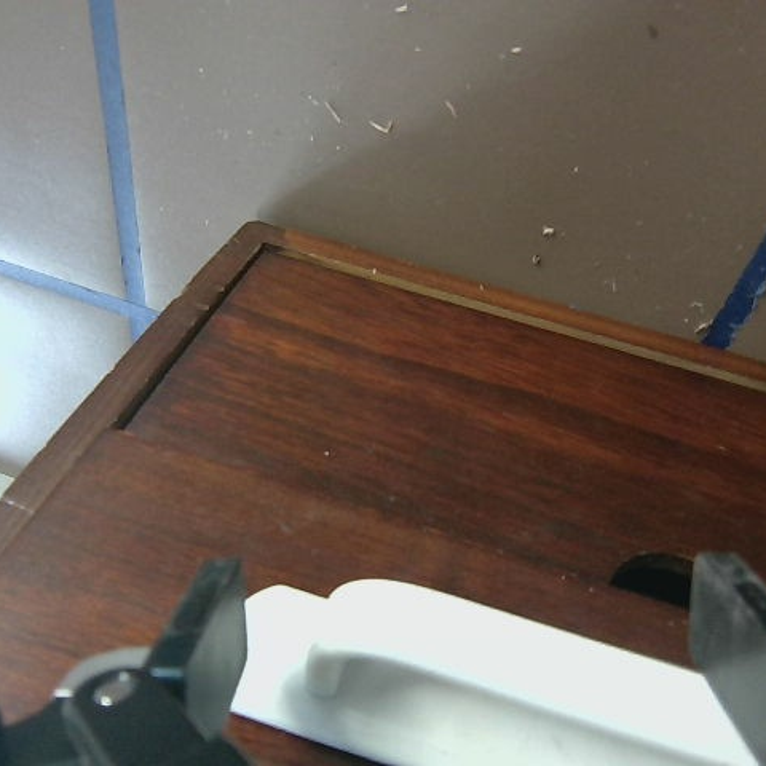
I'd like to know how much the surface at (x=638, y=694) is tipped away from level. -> Approximately 89°
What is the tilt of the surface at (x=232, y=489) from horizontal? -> Approximately 89°
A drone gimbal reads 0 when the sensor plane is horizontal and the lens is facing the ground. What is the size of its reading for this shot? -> Approximately 46°
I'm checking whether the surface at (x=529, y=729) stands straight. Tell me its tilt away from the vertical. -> Approximately 64°
